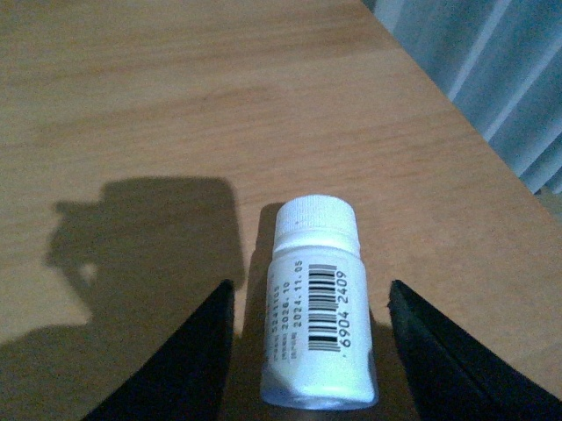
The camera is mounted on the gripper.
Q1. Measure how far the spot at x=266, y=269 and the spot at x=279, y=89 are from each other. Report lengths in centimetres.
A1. 10.3

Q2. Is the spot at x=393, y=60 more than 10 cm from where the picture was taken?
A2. Yes

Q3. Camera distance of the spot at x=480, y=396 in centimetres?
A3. 6.3

